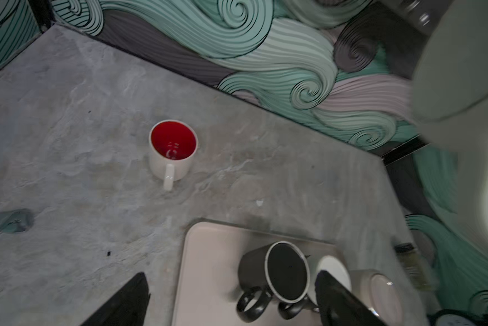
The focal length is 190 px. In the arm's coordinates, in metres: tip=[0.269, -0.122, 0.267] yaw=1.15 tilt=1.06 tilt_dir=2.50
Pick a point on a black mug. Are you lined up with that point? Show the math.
Black mug: pixel (272, 268)
Spot straight below the gripper: (168, 293)
Error right in the image ≈ 0.133 m
Error up in the image ≈ 0.029 m
Image right, in the arm's axes = (cos(yaw), sin(yaw)) = (cos(1.15), sin(1.15)) = (0.408, 0.913)
Image up, in the arm's axes = (-sin(yaw), cos(yaw)) = (-0.913, 0.408)
Move = error right × image right + error up × image up = 0.133 × (0.408, 0.913) + 0.029 × (-0.913, 0.408) = (0.028, 0.133) m
Target = tip + move = (0.269, -0.122) + (0.028, 0.133) = (0.297, 0.011) m
Distance to move = √(0.028² + 0.133²) = 0.136 m
Lined up (within 0.02 m)? 0.136 ≥ 0.02, so no
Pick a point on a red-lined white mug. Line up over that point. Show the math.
Red-lined white mug: pixel (172, 137)
Spot straight below the gripper: (168, 293)
Error right in the image ≈ -0.039 m (as if seen from straight overhead; perspective puts the point's pixel right of the landing spot)
Error up in the image ≈ 0.248 m
Image right, in the arm's axes = (cos(yaw), sin(yaw)) = (cos(1.15), sin(1.15)) = (0.408, 0.913)
Image up, in the arm's axes = (-sin(yaw), cos(yaw)) = (-0.913, 0.408)
Move = error right × image right + error up × image up = -0.039 × (0.408, 0.913) + 0.248 × (-0.913, 0.408) = (-0.242, 0.066) m
Target = tip + move = (0.269, -0.122) + (-0.242, 0.066) = (0.027, -0.056) m
Distance to move = √((-0.242)² + 0.066²) = 0.251 m
Already lined up (within 0.02 m)? 0.251 ≥ 0.02, so no
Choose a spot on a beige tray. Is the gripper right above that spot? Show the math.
Beige tray: pixel (217, 244)
Spot straight below the gripper: (168, 293)
Error right in the image ≈ 0.077 m
Error up in the image ≈ 0.074 m
Image right, in the arm's axes = (cos(yaw), sin(yaw)) = (cos(1.15), sin(1.15)) = (0.408, 0.913)
Image up, in the arm's axes = (-sin(yaw), cos(yaw)) = (-0.913, 0.408)
Move = error right × image right + error up × image up = 0.077 × (0.408, 0.913) + 0.074 × (-0.913, 0.408) = (-0.036, 0.100) m
Target = tip + move = (0.269, -0.122) + (-0.036, 0.100) = (0.233, -0.022) m
Distance to move = √((-0.036)² + 0.100²) = 0.106 m
Lined up (within 0.02 m)? 0.106 ≥ 0.02, so no
